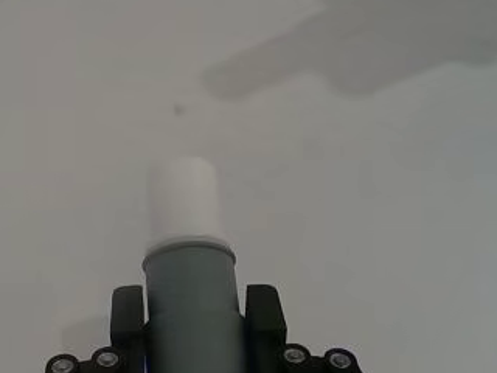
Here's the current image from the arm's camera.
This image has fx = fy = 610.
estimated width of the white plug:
2.1 cm
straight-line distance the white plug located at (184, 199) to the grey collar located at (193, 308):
3.7 cm
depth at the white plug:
17.4 cm
